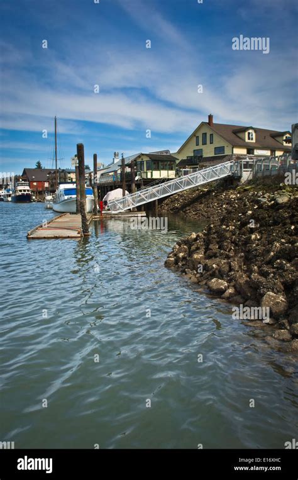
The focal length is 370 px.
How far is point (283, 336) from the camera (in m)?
7.18
